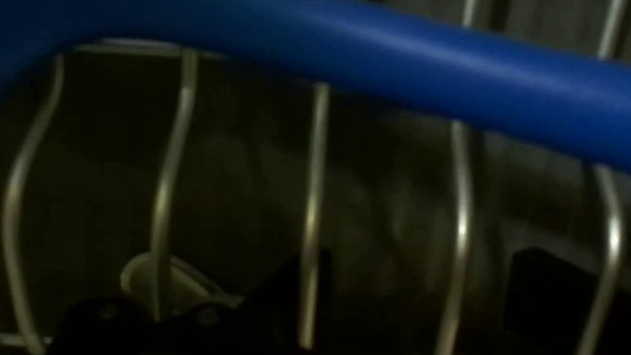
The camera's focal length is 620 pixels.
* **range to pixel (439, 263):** 18.6 cm
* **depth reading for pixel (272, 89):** 17.0 cm
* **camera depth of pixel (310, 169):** 17.6 cm
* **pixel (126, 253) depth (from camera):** 18.7 cm
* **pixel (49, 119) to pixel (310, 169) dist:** 7.6 cm
